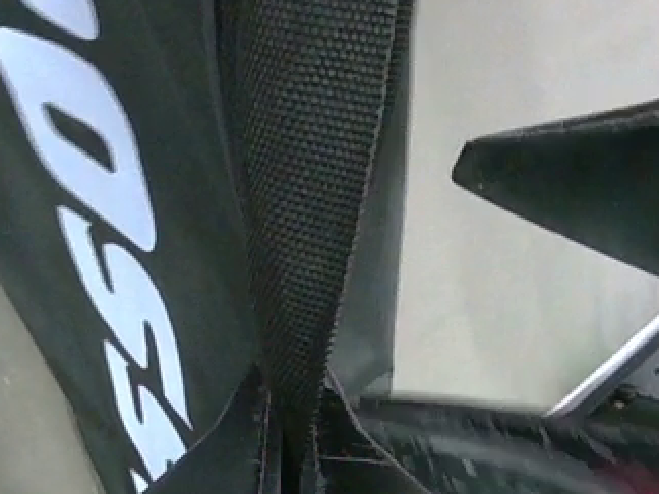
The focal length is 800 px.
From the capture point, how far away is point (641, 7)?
1.513 feet

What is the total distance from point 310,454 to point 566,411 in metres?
0.408

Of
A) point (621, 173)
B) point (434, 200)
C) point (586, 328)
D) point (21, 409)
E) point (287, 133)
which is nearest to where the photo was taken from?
point (287, 133)

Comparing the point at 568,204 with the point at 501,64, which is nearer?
the point at 568,204

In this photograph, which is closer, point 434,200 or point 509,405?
point 434,200

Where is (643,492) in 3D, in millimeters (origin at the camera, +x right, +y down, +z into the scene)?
(44, 34, 111)

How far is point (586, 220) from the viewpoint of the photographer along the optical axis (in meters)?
0.184

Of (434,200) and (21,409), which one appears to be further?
(434,200)

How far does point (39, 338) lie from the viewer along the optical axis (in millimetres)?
263

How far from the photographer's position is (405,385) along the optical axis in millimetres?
389

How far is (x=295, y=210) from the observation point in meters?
0.093

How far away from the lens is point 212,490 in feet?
0.282

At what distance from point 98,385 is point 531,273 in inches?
10.28

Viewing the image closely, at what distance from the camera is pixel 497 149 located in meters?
0.182

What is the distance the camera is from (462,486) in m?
0.131

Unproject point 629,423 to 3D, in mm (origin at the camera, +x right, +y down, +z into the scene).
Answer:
(176, 104, 470)

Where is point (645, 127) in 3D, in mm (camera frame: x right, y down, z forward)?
(63, -24, 164)

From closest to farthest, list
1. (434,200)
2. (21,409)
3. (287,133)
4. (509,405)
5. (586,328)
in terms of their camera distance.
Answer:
1. (287,133)
2. (21,409)
3. (434,200)
4. (509,405)
5. (586,328)

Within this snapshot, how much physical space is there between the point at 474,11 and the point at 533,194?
0.218 m

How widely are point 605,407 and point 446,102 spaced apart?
22.6 centimetres

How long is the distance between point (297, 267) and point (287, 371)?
0.60 inches

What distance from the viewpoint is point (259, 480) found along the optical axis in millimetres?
89

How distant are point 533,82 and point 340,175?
0.347 meters
